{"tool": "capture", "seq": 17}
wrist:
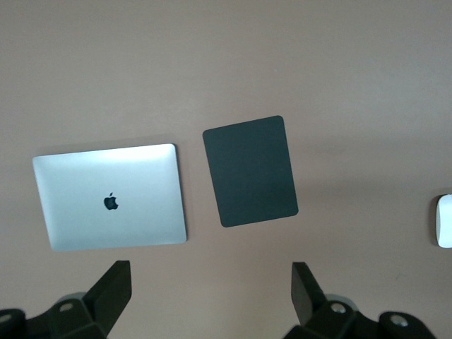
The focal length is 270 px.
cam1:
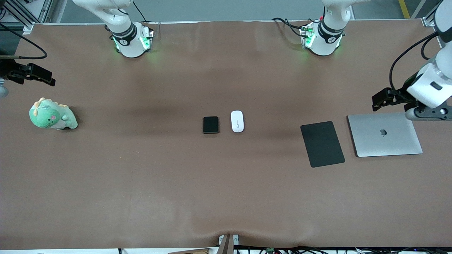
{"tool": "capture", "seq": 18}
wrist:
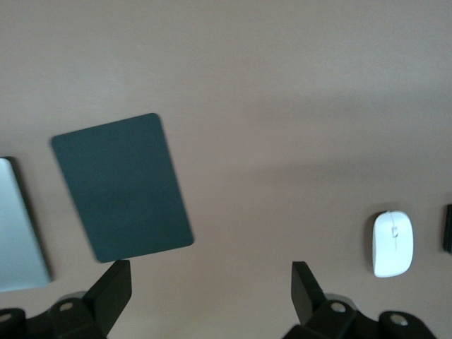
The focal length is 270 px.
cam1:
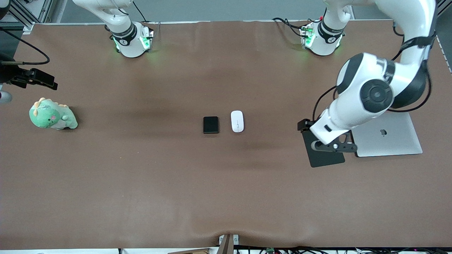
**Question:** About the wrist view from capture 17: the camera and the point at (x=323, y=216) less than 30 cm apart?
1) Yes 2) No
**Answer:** 2

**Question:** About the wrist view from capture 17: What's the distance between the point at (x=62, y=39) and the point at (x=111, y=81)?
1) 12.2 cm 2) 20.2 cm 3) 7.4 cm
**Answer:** 1

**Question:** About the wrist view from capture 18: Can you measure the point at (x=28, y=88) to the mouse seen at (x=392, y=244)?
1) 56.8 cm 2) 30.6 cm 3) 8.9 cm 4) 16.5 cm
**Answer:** 1

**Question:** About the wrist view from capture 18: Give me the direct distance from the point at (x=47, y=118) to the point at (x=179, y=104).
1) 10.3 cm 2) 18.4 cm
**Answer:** 2

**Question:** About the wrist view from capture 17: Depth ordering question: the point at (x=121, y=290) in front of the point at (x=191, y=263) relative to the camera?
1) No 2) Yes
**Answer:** 2

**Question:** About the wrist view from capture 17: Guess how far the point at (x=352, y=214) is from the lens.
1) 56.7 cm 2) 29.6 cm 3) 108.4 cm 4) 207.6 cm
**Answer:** 1

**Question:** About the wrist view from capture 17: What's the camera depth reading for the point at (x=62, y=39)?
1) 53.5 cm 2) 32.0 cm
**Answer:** 1

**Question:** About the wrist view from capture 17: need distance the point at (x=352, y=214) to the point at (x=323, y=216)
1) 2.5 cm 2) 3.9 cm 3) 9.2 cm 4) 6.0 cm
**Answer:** 4

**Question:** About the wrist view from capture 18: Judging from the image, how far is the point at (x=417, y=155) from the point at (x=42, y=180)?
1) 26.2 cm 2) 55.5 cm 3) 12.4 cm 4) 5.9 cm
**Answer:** 2

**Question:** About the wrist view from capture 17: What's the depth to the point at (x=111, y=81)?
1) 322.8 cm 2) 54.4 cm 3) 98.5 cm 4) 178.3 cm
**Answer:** 2

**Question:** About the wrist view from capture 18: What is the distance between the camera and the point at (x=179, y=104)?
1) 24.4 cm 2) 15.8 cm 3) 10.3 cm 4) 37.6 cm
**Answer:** 4

